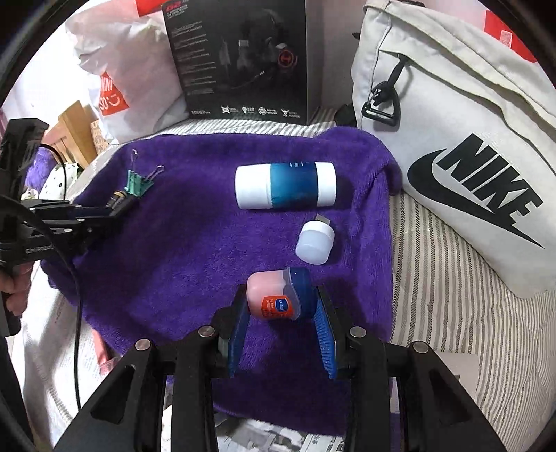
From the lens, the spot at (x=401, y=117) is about 135 millimeters away.
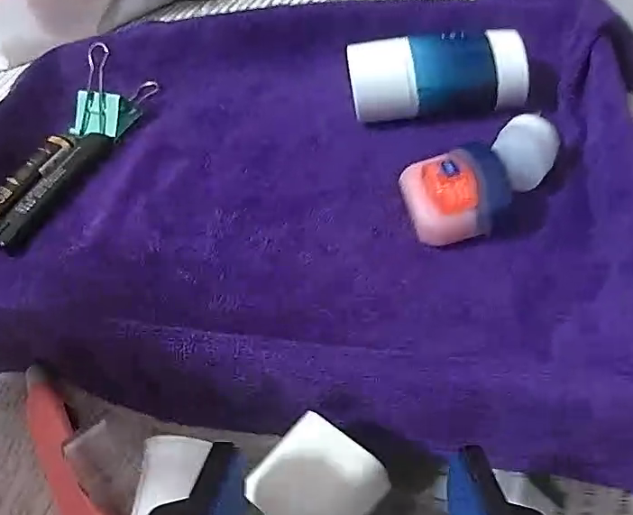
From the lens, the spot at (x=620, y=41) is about 215 millimeters away.
